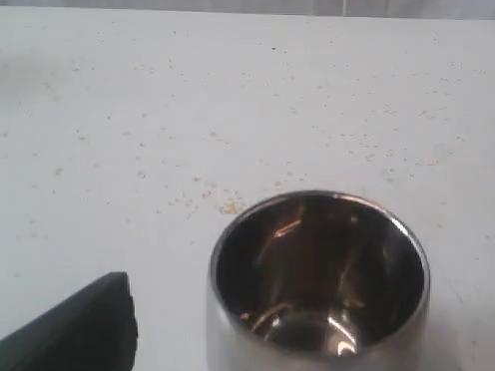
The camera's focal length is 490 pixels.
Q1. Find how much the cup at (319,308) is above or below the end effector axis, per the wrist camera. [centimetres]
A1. down by 5.3cm

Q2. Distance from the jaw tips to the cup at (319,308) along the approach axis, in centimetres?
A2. about 7.3cm

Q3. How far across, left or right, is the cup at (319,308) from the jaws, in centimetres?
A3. left by 0.1cm

